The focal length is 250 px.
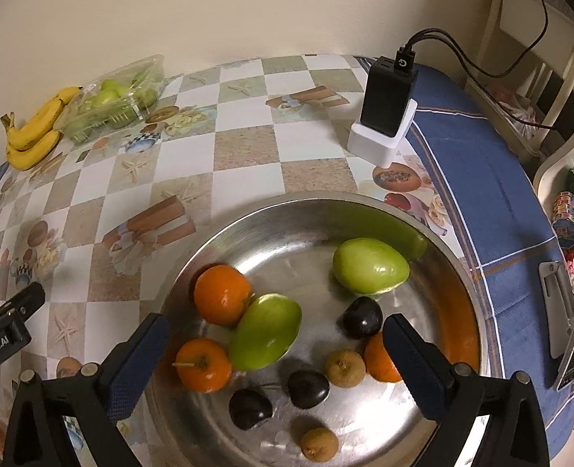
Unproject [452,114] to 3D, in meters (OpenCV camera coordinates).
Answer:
(0.246, -0.177, 0.286)

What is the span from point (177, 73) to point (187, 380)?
445 mm

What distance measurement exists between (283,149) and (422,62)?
389 millimetres

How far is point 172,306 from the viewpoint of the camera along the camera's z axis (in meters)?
0.15

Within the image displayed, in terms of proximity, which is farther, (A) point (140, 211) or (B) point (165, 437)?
(A) point (140, 211)

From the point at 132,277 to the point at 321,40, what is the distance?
430 mm

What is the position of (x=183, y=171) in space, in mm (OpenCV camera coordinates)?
(-104, -64, 237)

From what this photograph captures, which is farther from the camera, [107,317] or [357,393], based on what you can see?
[107,317]

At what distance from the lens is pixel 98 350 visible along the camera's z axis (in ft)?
0.51

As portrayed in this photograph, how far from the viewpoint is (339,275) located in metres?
0.17

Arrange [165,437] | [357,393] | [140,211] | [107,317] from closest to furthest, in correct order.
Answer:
1. [165,437]
2. [357,393]
3. [107,317]
4. [140,211]

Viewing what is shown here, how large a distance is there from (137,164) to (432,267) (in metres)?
0.31

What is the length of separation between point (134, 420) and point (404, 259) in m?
0.24

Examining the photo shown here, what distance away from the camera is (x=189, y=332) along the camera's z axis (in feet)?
0.52

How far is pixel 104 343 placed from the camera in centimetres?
15.9

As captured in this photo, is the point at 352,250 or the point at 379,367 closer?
the point at 379,367

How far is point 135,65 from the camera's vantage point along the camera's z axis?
0.981 ft

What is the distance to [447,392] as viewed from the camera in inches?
2.11

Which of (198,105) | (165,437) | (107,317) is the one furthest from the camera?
(198,105)

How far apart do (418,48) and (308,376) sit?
1.759 feet

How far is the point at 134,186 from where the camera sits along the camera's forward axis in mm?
232

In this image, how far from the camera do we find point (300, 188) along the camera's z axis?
22.2 cm

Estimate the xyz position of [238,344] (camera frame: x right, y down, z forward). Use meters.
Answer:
(-0.028, 0.065, 0.136)
